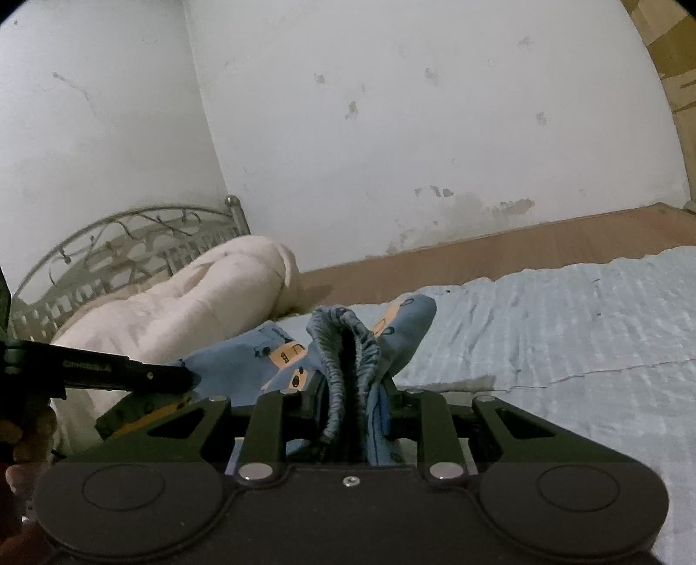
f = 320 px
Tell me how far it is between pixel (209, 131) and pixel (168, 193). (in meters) around 0.58 meters
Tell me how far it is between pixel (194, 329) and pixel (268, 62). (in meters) around 1.57 meters
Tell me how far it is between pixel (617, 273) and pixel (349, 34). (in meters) around 1.49 meters
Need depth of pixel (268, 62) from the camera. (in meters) around 1.38 meters
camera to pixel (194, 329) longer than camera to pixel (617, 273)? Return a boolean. true
